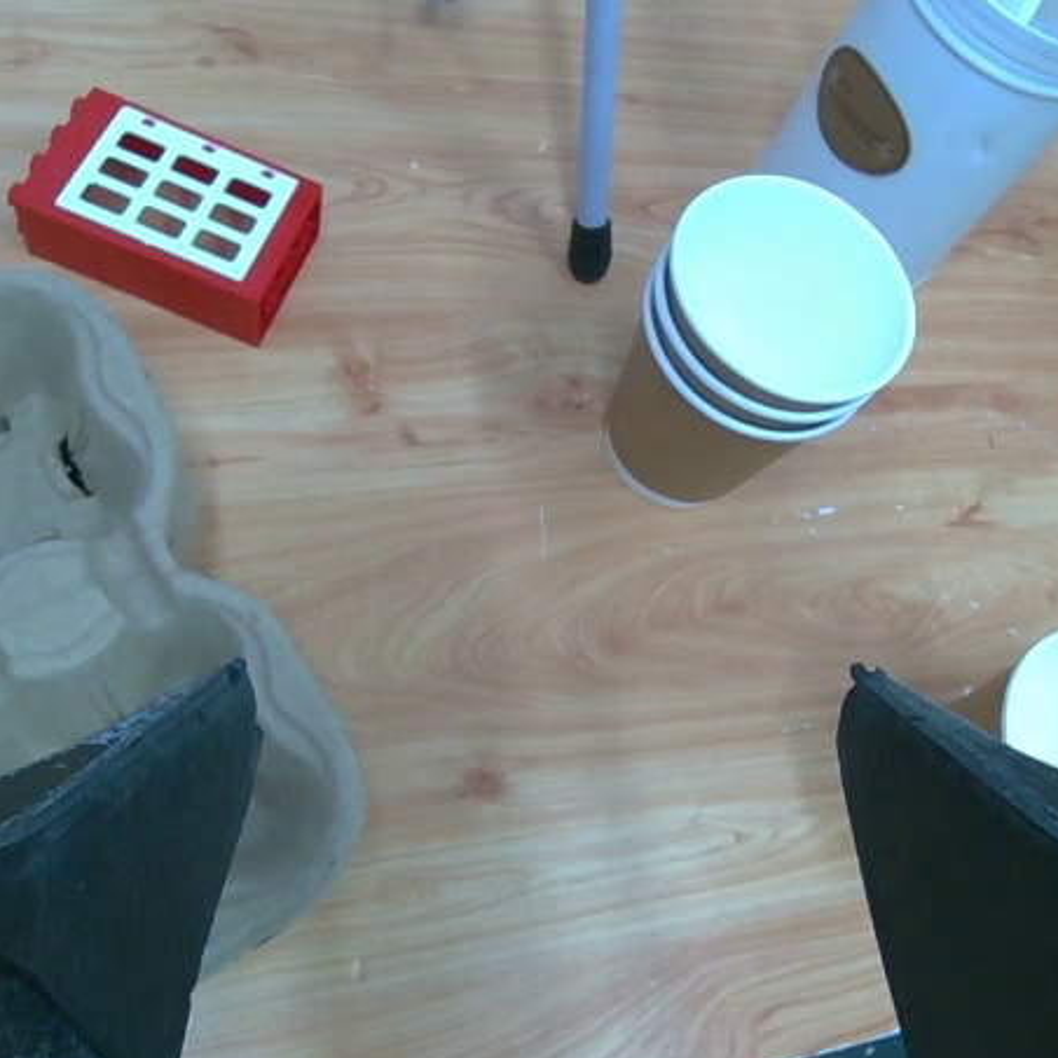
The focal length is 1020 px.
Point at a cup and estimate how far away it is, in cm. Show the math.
Position in the image: (775, 333)
Edge pixels: (642, 295), (858, 407)
Apparent size = sqrt((858 - 642)**2 + (407 - 295)**2) = 243 px
Real size ~ 8.1 cm
Distance = focal length * real size / apparent size = 1020 * 8.1 / 243 = 34.0 cm
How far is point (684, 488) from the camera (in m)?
0.41
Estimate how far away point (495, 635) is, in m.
0.39
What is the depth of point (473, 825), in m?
0.36
